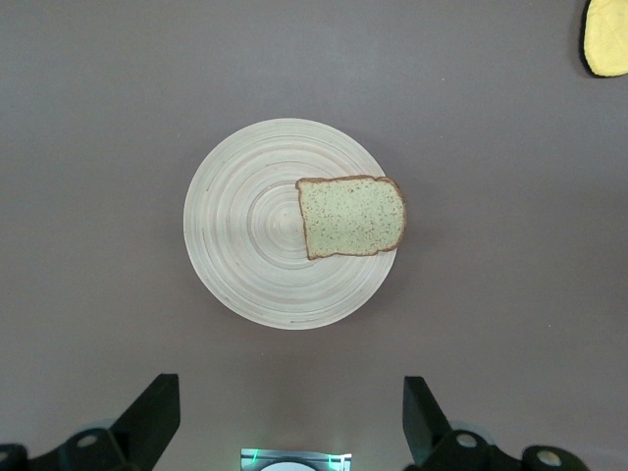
Question: What's farther from the viewpoint: the surface at 519,436 or the surface at 277,147?
Answer: surface at 519,436

Question: Which of these is closer to the viewer: the surface at 349,47 or the surface at 406,313?
Answer: surface at 349,47

Question: Please determine whether the surface at 380,415 is closer to the camera than the surface at 393,97.
Answer: no

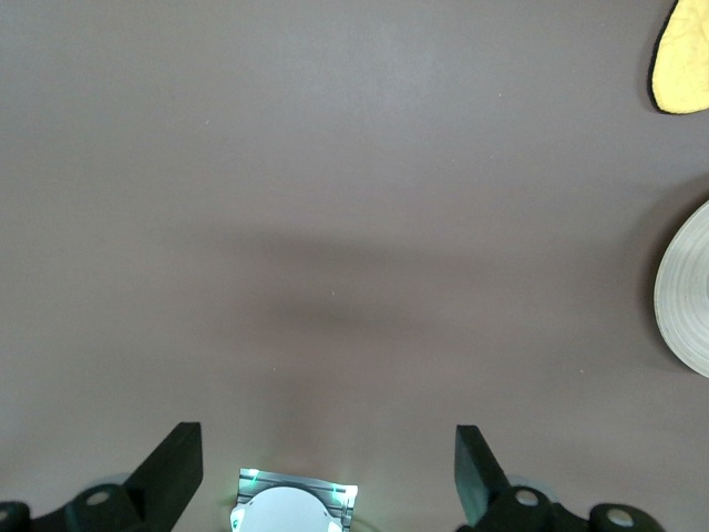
Question: Which of these is closer to the viewer: the surface at 551,141 or the surface at 360,469?
Answer: surface at 551,141

Question: Please determine whether the surface at 668,228 is closer to the camera than the surface at 356,491.
Answer: yes

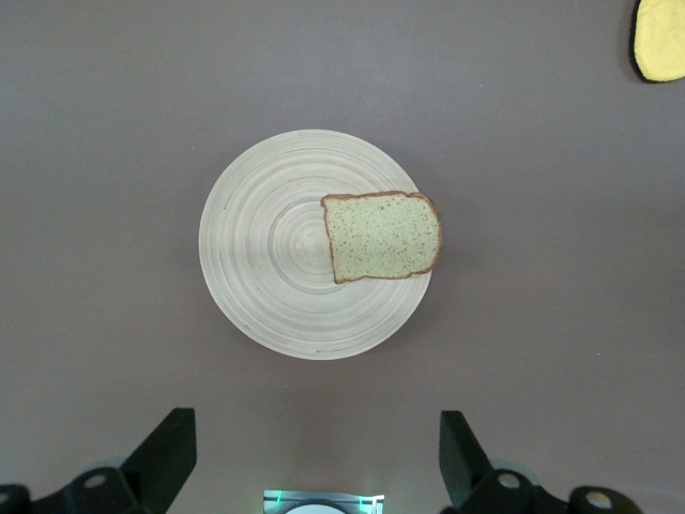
Question: Please determine whether the surface at 467,447 is closer to the camera than the surface at 653,28.
Answer: yes

